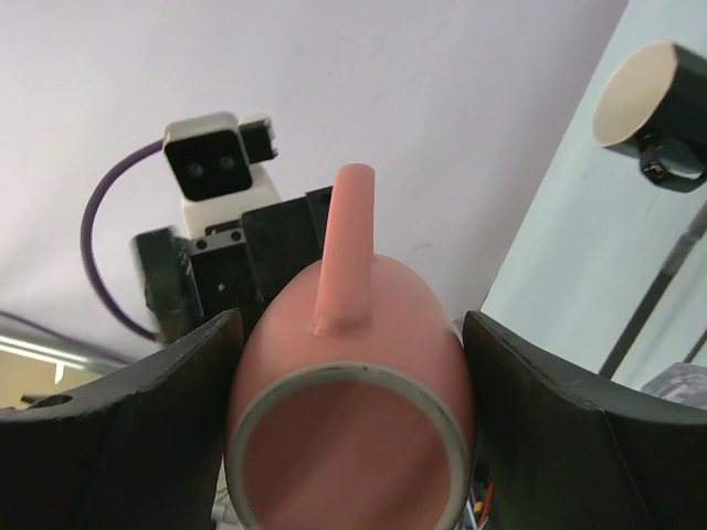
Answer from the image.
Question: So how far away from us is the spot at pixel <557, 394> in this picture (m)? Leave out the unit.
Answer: 0.076

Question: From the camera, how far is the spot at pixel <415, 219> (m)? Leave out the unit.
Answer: 0.762

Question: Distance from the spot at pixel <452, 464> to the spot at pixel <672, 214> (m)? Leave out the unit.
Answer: 0.415

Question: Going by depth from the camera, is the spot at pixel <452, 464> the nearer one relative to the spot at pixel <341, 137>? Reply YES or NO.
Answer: YES

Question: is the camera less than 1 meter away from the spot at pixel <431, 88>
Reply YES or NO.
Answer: YES

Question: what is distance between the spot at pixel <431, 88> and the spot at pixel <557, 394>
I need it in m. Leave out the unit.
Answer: 0.684

